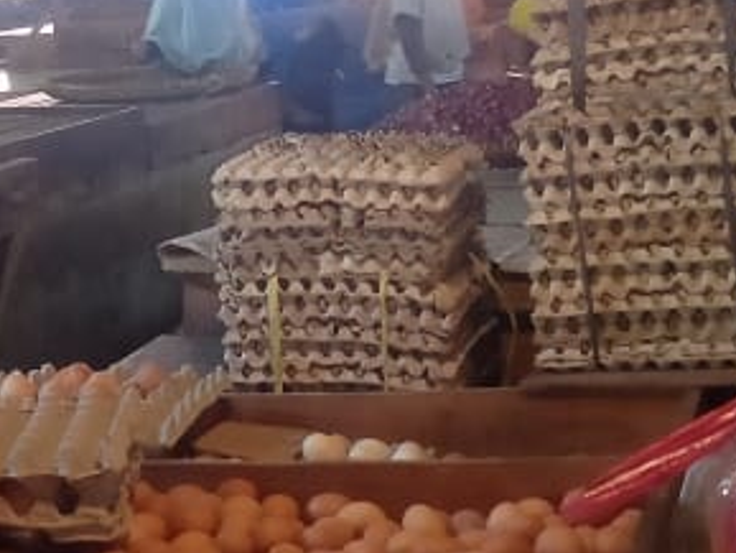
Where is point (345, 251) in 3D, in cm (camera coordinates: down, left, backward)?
(-6, 6, -418)

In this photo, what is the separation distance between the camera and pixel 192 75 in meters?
11.7

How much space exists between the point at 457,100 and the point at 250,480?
19.8 ft

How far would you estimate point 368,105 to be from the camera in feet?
46.1

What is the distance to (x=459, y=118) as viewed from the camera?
346 inches

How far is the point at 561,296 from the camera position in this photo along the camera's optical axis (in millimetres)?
3994

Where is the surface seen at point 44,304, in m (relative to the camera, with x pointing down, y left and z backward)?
(0.14, 1.56, -8.13)

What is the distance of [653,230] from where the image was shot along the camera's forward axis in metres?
3.92

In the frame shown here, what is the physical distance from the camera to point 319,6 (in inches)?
650

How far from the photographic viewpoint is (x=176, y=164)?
33.2 feet

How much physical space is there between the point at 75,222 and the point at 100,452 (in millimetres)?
5782

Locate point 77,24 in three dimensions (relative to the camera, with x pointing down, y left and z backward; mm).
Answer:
(-1894, 2174, -12623)

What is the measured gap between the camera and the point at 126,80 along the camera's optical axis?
1133 centimetres

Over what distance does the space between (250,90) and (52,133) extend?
3.33m

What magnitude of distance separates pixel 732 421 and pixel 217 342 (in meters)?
3.22

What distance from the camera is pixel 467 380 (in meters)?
4.35
